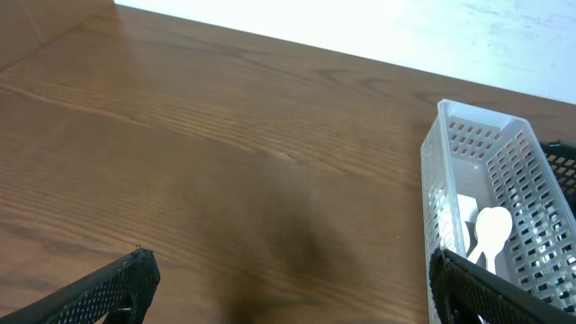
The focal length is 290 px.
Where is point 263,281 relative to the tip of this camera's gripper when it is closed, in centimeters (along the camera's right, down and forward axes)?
(-2.8, 9.3, 21.7)

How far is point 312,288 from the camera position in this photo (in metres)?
0.314

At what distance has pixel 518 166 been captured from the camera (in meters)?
0.388

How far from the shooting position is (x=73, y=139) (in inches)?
16.02

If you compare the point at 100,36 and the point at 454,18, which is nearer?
the point at 454,18

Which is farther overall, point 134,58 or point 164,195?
point 134,58

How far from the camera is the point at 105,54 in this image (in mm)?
547

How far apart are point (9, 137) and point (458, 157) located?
2.167 feet

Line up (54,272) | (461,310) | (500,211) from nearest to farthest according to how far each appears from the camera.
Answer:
(461,310), (54,272), (500,211)

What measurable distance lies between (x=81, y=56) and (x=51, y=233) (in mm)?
372

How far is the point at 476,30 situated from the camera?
21.71 inches

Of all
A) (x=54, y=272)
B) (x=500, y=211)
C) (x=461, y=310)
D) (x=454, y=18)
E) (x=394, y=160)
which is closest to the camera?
(x=461, y=310)

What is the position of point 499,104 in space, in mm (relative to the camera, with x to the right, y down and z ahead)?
(428, -118, 590)

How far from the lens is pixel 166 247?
0.324 metres

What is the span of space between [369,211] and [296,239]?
0.108 metres

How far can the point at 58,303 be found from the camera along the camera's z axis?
6.2 centimetres

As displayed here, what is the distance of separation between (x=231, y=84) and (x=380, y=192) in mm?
320

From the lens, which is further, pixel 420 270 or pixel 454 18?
pixel 454 18

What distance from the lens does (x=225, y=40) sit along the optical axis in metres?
0.631

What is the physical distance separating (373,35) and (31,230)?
0.635 m

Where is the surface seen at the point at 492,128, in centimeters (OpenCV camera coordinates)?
(29.4, -5.0, 42.1)

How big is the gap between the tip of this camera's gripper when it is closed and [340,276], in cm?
25.5

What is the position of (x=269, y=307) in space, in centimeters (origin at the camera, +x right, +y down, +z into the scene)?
(-2.1, 14.7, 29.6)

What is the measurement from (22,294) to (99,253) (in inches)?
2.67

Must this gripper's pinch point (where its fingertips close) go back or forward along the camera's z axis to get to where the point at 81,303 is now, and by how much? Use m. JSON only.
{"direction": "back", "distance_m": 0.029}

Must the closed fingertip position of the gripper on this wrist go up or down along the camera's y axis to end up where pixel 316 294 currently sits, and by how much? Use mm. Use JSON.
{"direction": "down", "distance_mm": 107}

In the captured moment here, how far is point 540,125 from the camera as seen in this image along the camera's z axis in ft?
1.838
